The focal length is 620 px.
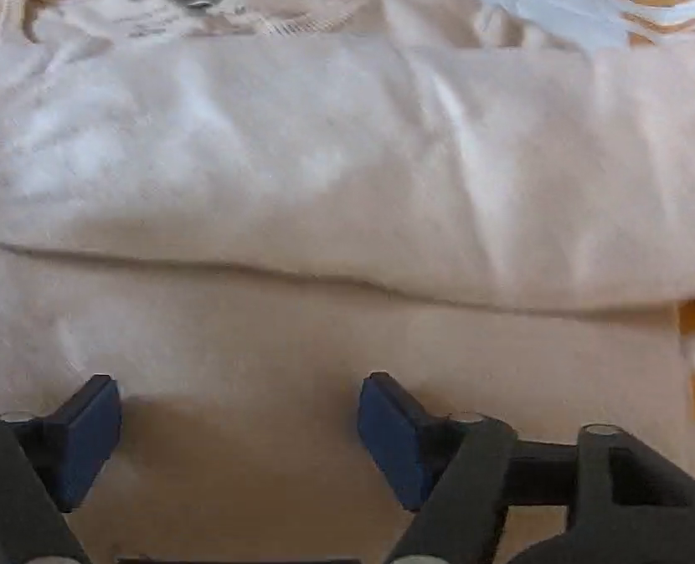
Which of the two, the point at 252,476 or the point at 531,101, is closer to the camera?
the point at 252,476

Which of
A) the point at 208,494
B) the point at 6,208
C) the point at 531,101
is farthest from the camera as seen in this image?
the point at 531,101

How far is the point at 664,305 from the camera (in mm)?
168

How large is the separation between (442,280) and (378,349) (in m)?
0.027

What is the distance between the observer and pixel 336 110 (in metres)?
0.197

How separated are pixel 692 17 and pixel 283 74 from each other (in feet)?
0.795

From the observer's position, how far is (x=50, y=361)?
0.482 ft

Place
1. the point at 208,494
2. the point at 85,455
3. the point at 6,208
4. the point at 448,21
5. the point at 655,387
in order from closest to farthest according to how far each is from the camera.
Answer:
the point at 85,455 → the point at 208,494 → the point at 655,387 → the point at 6,208 → the point at 448,21

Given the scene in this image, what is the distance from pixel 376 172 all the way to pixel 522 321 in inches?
2.41

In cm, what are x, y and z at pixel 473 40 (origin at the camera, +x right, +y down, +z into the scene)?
(5.6, -10.1, 24.8)

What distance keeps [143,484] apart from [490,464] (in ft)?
0.271

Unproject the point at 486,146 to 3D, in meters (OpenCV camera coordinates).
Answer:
(0.044, -0.042, 0.189)

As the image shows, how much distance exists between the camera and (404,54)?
0.216m

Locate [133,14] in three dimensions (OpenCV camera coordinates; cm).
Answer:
(-9.7, -12.5, 26.0)

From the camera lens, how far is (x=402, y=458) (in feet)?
0.353

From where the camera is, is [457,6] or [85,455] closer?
[85,455]

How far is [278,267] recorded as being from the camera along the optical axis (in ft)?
0.552

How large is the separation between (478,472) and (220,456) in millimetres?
73

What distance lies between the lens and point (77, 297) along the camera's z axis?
6.31 inches

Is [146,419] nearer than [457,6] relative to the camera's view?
Yes

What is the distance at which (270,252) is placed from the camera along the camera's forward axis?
171mm

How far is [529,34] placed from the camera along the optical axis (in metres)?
0.258

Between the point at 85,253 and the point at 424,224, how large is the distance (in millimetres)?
98
